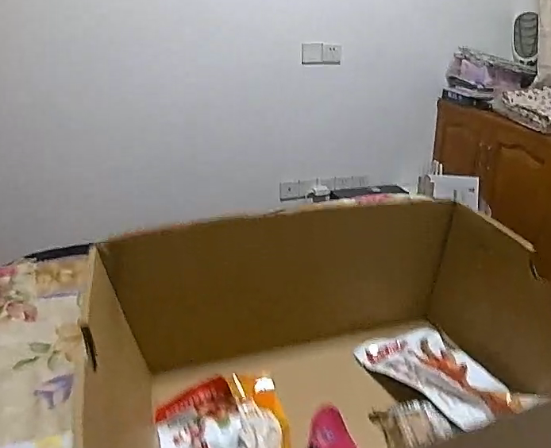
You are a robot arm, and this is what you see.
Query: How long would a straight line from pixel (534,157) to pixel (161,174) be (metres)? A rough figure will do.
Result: 1.45 meters.
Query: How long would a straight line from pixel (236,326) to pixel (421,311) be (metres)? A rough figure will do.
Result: 0.18 meters.
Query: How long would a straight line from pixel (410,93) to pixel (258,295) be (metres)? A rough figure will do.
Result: 1.98 meters.
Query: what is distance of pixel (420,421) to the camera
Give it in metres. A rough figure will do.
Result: 0.30 meters.
